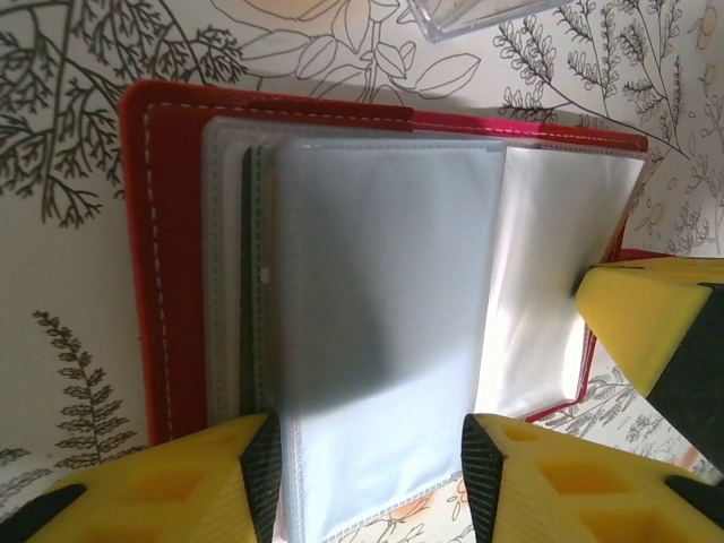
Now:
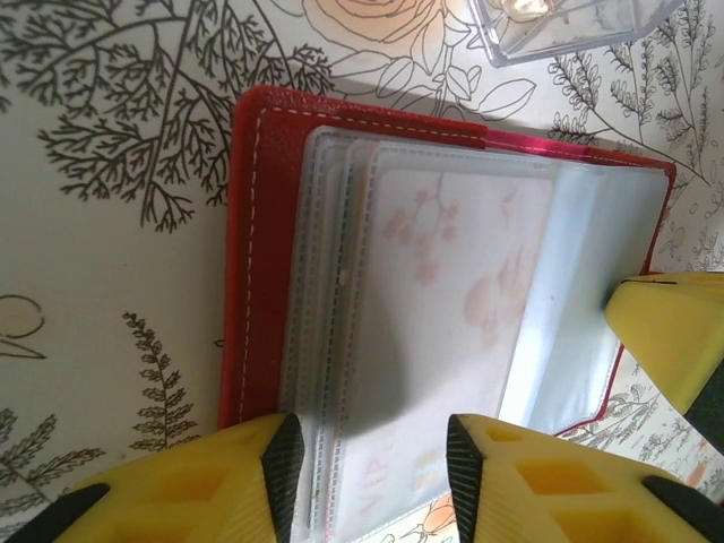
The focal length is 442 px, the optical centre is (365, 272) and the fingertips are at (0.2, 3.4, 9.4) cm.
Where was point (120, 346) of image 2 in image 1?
[33, 345]
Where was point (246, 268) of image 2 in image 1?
[153, 270]
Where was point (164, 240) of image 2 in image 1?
[71, 236]
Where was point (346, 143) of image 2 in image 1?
[251, 135]
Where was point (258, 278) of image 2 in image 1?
[168, 281]
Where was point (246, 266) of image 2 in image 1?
[153, 268]
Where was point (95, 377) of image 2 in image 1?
[8, 377]
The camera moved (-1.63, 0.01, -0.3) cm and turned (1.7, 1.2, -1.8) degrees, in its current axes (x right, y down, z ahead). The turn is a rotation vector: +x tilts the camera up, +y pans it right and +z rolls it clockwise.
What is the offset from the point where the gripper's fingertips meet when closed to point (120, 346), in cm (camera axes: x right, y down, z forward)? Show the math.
Same point in image 1: (33, 345)
Lens distortion: small
Corrected for the turn = (33, 345) rotated by (-1.7, -1.2, 1.8) degrees = (14, 349)
Parallax in x = 14 - 120 = -106 px
Pixels from centre = 14 - 365 = -351 px
Depth = (focal length * move right - pixels from centre * move ahead) / parallax = (442 * (-1.63) - (-351) * (-0.3)) / (-106) = (-720.46 - 105.3) / (-106) = -825.76 / (-106) = 7.8 cm
Right of the camera = (x - centre x) * depth / focal length = (120 - 365) * 7.8 / 442 = -4.3 cm
Down from the camera = (y - centre y) * depth / focal length = (346 - 272) * 7.8 / 442 = 1.3 cm
From the fingertips = (right, down, depth) - fingertips = (-4.3, 1.3, 7.8) - (0.2, 3.4, 9.4) = (-4.5, -2.1, -1.6) cm
Between the fingers? no
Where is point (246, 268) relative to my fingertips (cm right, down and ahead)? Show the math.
Same point in image 1: (153, 270)
Lens distortion: small
Corrected for the turn = (153, 270) rotated by (-1.7, -1.2, 1.8) degrees = (141, 276)
Parallax in x = 141 - 246 = -105 px
Pixels from centre = 141 - 365 = -224 px
Depth = (focal length * move right - pixels from centre * move ahead) / parallax = (442 * (-1.63) - (-224) * (-0.3)) / (-105) = (-720.46 - 67.2) / (-105) = -787.66 / (-105) = 7.5 cm
Right of the camera = (x - centre x) * depth / focal length = (246 - 365) * 7.5 / 442 = -2.0 cm
Down from the camera = (y - centre y) * depth / focal length = (268 - 272) * 7.5 / 442 = -0.1 cm
From the fingertips = (right, down, depth) - fingertips = (-2.0, -0.1, 7.5) - (0.2, 3.4, 9.4) = (-2.2, -3.5, -1.9) cm
Between the fingers? no
